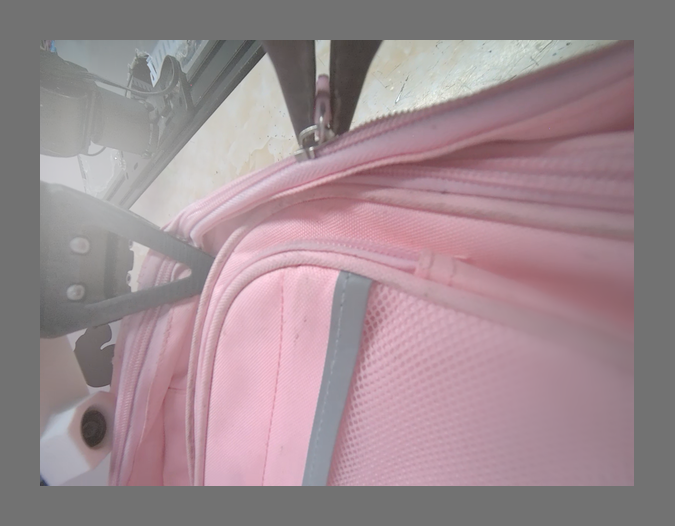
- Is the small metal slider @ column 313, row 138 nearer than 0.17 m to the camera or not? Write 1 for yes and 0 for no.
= 1
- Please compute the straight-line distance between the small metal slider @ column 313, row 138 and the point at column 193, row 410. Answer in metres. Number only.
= 0.13
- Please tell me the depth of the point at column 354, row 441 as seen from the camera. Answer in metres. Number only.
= 0.08
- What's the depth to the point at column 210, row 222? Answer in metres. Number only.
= 0.12
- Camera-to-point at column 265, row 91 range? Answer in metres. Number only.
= 0.25
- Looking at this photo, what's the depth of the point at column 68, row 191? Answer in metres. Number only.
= 0.11
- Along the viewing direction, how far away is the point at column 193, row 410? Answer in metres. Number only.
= 0.12
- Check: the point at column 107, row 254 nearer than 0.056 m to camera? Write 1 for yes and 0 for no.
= 0
